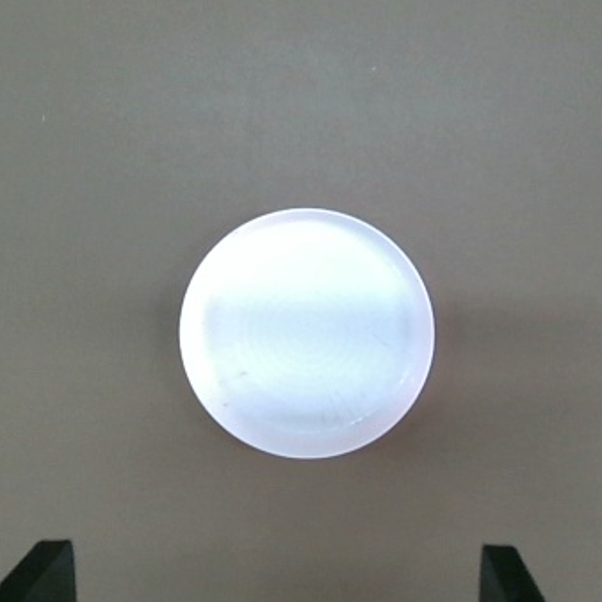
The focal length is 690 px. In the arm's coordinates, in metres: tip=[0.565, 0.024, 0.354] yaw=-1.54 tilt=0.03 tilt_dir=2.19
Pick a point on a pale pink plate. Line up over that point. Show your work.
Pale pink plate: at (307, 332)
Spot straight below the gripper: (321, 328)
Gap right in the image ≈ -0.011 m
Gap up in the image ≈ -0.003 m
Image right, in the arm's axes = (cos(yaw), sin(yaw)) = (cos(-1.54), sin(-1.54)) = (0.031, -1.000)
Image up, in the arm's axes = (-sin(yaw), cos(yaw)) = (1.000, 0.031)
Move = gap right · image right + gap up · image up = -0.011 · (0.031, -1.000) + (-0.003) · (1.000, 0.031) = (-0.003, 0.011) m
New position = tip + move = (0.565, 0.024) + (-0.003, 0.011) = (0.562, 0.035) m
Length of the move = √((-0.003)² + 0.011²) = 0.011 m
Lined up already (within 0.02 m)? 0.011 < 0.02, so yes
